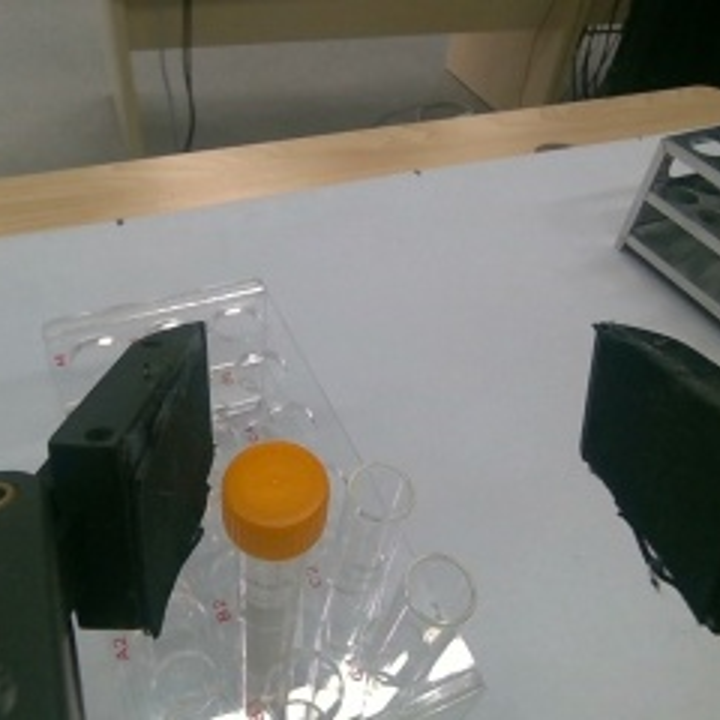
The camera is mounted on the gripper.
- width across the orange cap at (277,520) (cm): 2
